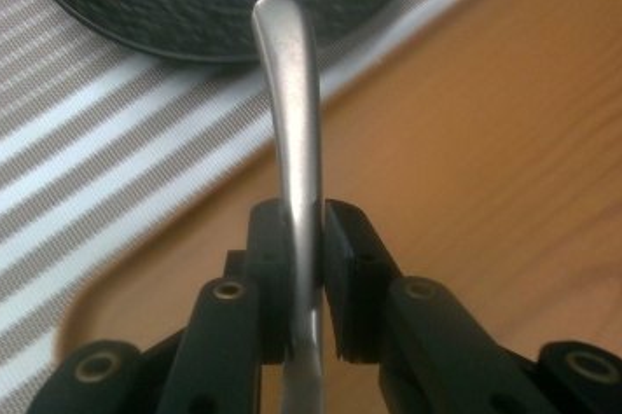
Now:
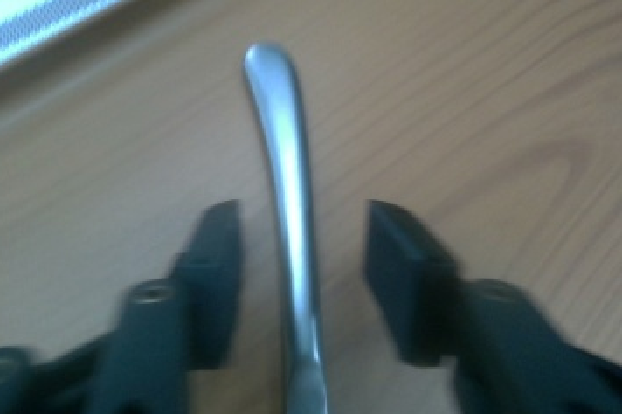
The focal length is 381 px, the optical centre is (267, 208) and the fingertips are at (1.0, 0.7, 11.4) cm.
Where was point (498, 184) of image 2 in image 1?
[554, 304]
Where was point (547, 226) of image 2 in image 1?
[599, 342]
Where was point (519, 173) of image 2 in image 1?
[574, 294]
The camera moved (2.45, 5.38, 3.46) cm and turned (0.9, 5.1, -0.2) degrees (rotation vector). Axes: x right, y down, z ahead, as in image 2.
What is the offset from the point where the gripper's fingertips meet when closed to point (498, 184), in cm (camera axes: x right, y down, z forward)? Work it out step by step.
Match in image 1: (554, 304)
Lens distortion: small
Corrected for the turn = (554, 304) rotated by (-0.9, -5.1, 0.2) degrees = (505, 305)
Parallax in y = 305 − 184 = 121 px
Pixels from centre = 305 − 208 = 97 px
Depth = (focal length × move down − pixels from centre × move ahead) / parallax = (381 × 5.38 − 97 × 3.46) / 121 = (2049.78 − 335.62) / 121 = 1714.16 / 121 = 14.2 cm
Right of the camera = (x − centre x) × depth / focal length = (498 − 267) × 14.2 / 381 = 8.6 cm
Down from the camera = (y − centre y) × depth / focal length = (184 − 208) × 14.2 / 381 = -0.9 cm
Offset = (right, down, depth) − fingertips = (8.6, -0.9, 14.2) − (1.0, 0.7, 11.4) = (7.6, -1.6, 2.8) cm
Between the fingers? no
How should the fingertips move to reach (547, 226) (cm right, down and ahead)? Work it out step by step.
Match in image 1: (599, 342)
Lens distortion: small
Corrected for the turn = (599, 342) rotated by (-0.9, -5.1, 0.2) degrees = (545, 340)
Parallax in y = 340 − 226 = 114 px
Pixels from centre = 340 − 208 = 132 px
Depth = (focal length × move down − pixels from centre × move ahead) / parallax = (381 × 5.38 − 132 × 3.46) / 114 = (2049.78 − 456.72) / 114 = 1593.06 / 114 = 14.0 cm
Right of the camera = (x − centre x) × depth / focal length = (547 − 267) × 14.0 / 381 = 10.3 cm
Down from the camera = (y − centre y) × depth / focal length = (226 − 208) × 14.0 / 381 = 0.7 cm
Offset = (right, down, depth) − fingertips = (10.3, 0.7, 14.0) − (1.0, 0.7, 11.4) = (9.3, 0.0, 2.6) cm
Between the fingers? no
